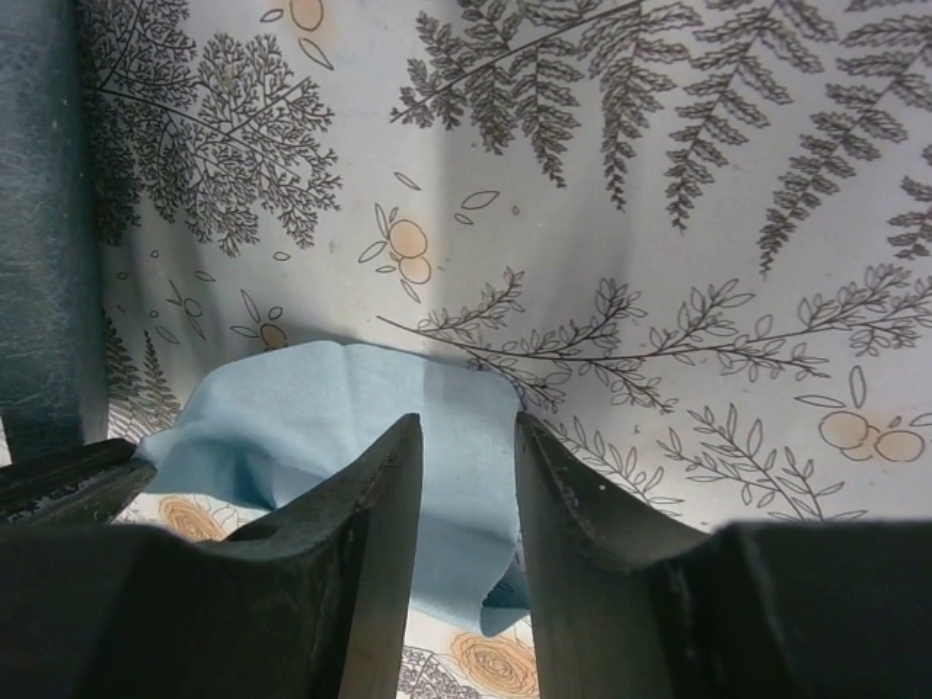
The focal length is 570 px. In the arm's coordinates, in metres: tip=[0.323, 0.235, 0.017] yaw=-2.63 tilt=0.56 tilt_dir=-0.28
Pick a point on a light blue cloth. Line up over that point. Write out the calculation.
Light blue cloth: at (273, 421)
Going straight down, the gripper lands at: (477, 413)
Gap right in the image ≈ -0.066 m
Gap up in the image ≈ -0.013 m
Image right, in the arm's axes = (cos(yaw), sin(yaw)) = (cos(-2.63), sin(-2.63)) = (-0.872, -0.490)
Image up, in the arm's axes = (-sin(yaw), cos(yaw)) = (0.490, -0.872)
Move = gap right · image right + gap up · image up = -0.066 · (-0.872, -0.490) + (-0.013) · (0.490, -0.872) = (0.051, 0.044) m
New position = tip + move = (0.323, 0.235) + (0.051, 0.044) = (0.374, 0.279) m
Distance to move = √(0.051² + 0.044²) = 0.067 m
Lined up before the move (within 0.02 m)? 0.067 ≥ 0.02, so no
